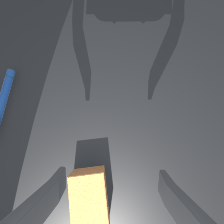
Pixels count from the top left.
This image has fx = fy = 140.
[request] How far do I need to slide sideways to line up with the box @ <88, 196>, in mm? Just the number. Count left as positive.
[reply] 27
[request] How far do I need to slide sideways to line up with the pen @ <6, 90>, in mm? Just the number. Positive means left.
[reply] 148
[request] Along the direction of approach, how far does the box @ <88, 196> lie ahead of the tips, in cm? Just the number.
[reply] 3.3
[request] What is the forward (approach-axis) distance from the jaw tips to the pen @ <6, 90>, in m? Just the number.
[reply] 0.091
